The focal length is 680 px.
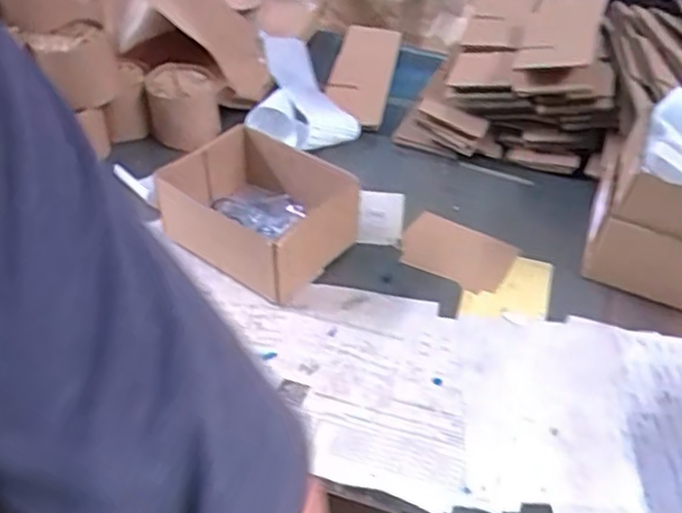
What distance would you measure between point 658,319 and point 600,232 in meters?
0.115

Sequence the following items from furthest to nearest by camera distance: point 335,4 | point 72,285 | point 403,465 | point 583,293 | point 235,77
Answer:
1. point 335,4
2. point 235,77
3. point 583,293
4. point 403,465
5. point 72,285

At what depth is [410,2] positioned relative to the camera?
160.1 centimetres

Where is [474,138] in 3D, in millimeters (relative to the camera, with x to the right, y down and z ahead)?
(179, -158, 908)

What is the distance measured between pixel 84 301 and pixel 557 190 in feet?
2.581

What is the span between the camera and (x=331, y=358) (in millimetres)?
684

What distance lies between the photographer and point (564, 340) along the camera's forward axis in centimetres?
70.4

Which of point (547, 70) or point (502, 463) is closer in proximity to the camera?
point (502, 463)

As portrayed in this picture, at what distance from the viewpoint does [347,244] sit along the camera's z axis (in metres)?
0.779

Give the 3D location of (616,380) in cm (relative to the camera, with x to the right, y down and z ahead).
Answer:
(27.0, 12.1, 66.1)

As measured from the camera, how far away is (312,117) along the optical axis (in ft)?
3.121

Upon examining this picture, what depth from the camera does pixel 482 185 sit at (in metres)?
0.921

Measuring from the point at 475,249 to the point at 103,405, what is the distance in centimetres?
64.8

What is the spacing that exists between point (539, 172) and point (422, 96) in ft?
0.652

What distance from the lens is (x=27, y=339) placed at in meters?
0.199

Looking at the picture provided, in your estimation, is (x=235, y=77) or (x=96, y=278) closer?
(x=96, y=278)

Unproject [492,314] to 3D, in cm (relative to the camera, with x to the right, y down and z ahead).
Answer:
(16.3, 6.3, 73.1)

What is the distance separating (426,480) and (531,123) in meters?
0.536

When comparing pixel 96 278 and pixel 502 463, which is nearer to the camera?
pixel 96 278

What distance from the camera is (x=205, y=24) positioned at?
106.0 cm

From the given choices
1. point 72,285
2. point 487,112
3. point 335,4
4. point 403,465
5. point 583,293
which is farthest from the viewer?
point 335,4

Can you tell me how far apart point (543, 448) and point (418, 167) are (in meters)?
0.451

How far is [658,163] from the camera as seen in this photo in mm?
721
